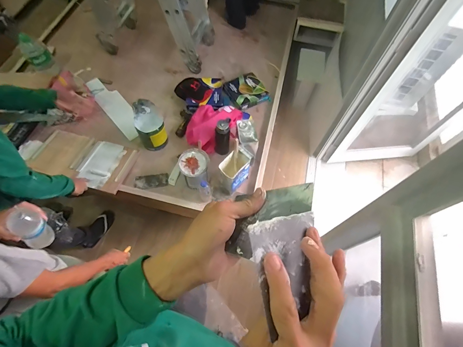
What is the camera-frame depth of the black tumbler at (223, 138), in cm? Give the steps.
Edge pixels: (223, 119), (221, 155)
Actual size across the line of sight ≈ 20.6 cm
Apparent size = √((223 − 221)² + (155 − 119)²) = 36 px
Focal length ≈ 260 px
Depth = focal length × actual size / apparent size = 260 × 20.6 / 36 = 148.8 cm
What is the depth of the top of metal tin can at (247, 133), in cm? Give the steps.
Edge pixels: (243, 119), (248, 143)
Actual size across the line of sight ≈ 13.7 cm
Apparent size = √((248 − 243)² + (143 − 119)²) = 25 px
Depth = focal length × actual size / apparent size = 260 × 13.7 / 25 = 142.5 cm
